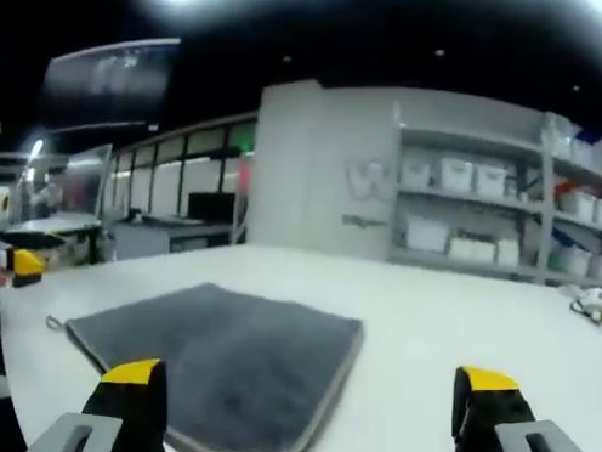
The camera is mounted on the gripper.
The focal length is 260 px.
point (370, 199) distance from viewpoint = 2.75 m.
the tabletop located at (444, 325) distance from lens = 0.42 m.
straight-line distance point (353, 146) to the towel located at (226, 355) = 2.86 m.
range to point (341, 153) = 2.88 m.
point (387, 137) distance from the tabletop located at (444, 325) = 2.65 m.
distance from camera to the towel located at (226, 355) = 0.27 m.
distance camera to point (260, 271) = 0.76 m.
